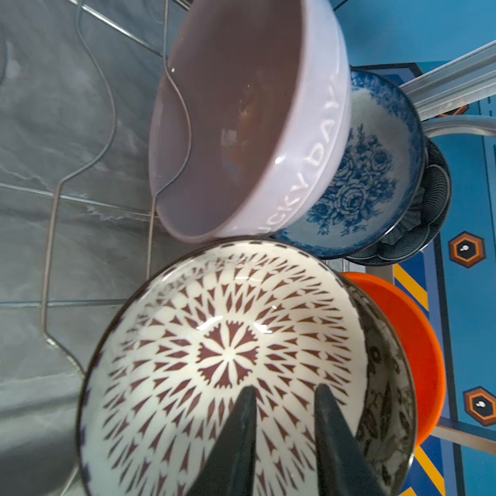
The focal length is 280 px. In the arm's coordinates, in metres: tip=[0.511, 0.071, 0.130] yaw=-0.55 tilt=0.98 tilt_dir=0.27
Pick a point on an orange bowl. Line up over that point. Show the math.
Orange bowl: at (418, 344)
Where the gripper would land: (193, 367)
Offset right in the picture ~ 0.121 m
Offset up in the picture ~ 0.006 m
Picture right, in the arm's axes = (cos(yaw), sin(yaw)) = (cos(-0.55), sin(-0.55)) = (0.853, -0.523)
Picture up, in the arm's axes = (-sin(yaw), cos(yaw)) = (0.523, 0.853)
Move = offset right * picture right + offset up * picture up = 0.121 * (0.853, -0.523) + 0.006 * (0.523, 0.853) = (0.106, -0.058) m
Target = tip + move = (0.511, 0.071) + (0.106, -0.058) = (0.617, 0.013) m
Distance to move = sqrt(0.106**2 + (-0.058)**2) = 0.121 m
Lined up before moving (within 0.02 m)? 0.121 >= 0.02, so no
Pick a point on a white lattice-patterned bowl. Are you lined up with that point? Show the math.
White lattice-patterned bowl: at (199, 344)
Where the gripper would land: (193, 367)
Offset right in the picture ~ 0.000 m
Offset up in the picture ~ 0.011 m
Picture right, in the arm's axes = (cos(yaw), sin(yaw)) = (cos(-0.55), sin(-0.55)) = (0.853, -0.523)
Picture up, in the arm's axes = (-sin(yaw), cos(yaw)) = (0.523, 0.853)
Move = offset right * picture right + offset up * picture up = 0.000 * (0.853, -0.523) + 0.011 * (0.523, 0.853) = (0.006, 0.009) m
Target = tip + move = (0.511, 0.071) + (0.006, 0.009) = (0.517, 0.080) m
Distance to move = sqrt(0.006**2 + 0.009**2) = 0.011 m
Lined up (within 0.02 m)? 0.011 < 0.02, so yes
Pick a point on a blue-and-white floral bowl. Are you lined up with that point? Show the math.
Blue-and-white floral bowl: at (370, 180)
Where the gripper would land: (193, 367)
Offset right in the picture ~ 0.112 m
Offset up in the picture ~ 0.116 m
Picture right, in the arm's axes = (cos(yaw), sin(yaw)) = (cos(-0.55), sin(-0.55)) = (0.853, -0.523)
Picture up, in the arm's axes = (-sin(yaw), cos(yaw)) = (0.523, 0.853)
Move = offset right * picture right + offset up * picture up = 0.112 * (0.853, -0.523) + 0.116 * (0.523, 0.853) = (0.156, 0.040) m
Target = tip + move = (0.511, 0.071) + (0.156, 0.040) = (0.667, 0.111) m
Distance to move = sqrt(0.156**2 + 0.040**2) = 0.161 m
Lined up (within 0.02 m)? 0.161 >= 0.02, so no
